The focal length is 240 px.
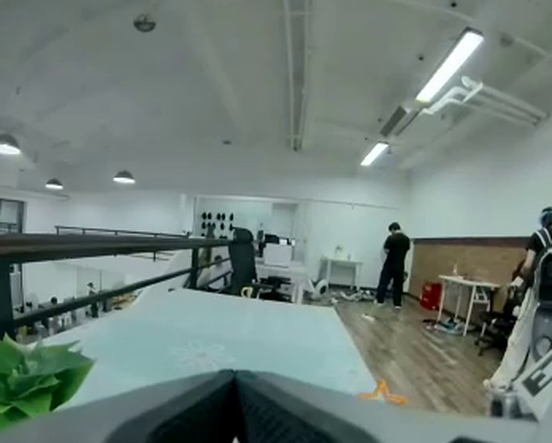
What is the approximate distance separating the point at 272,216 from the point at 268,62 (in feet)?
10.510

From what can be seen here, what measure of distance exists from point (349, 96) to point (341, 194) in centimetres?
240.8

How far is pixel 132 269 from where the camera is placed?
18.452ft

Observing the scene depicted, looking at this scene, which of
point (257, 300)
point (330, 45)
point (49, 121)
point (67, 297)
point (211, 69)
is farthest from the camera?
point (67, 297)

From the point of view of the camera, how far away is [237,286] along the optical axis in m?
2.175

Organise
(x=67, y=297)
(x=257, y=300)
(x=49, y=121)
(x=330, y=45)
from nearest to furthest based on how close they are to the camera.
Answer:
(x=257, y=300) < (x=330, y=45) < (x=49, y=121) < (x=67, y=297)

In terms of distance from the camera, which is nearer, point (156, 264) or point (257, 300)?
point (257, 300)

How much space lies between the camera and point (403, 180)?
18.825ft

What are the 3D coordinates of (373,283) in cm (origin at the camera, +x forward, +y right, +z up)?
(546.6, 234.6, -141.8)

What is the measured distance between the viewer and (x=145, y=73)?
10.144 ft

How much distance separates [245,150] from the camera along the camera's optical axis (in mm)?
5566

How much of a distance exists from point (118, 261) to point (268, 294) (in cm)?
533.8

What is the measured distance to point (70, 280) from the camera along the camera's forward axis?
536.3cm

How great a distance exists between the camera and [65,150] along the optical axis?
4608 mm

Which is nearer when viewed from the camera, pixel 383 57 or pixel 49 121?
pixel 383 57

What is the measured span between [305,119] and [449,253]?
3686 mm

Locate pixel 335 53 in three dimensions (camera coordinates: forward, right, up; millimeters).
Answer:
(2813, 804, 2153)

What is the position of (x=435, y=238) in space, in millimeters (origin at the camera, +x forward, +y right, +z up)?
(4691, 3363, -289)

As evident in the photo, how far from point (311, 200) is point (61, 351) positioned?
18.199ft

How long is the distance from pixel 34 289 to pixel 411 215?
1063.4cm

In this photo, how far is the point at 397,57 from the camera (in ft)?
8.867

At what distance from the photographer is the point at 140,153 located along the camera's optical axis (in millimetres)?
5349

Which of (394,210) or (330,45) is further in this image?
(394,210)
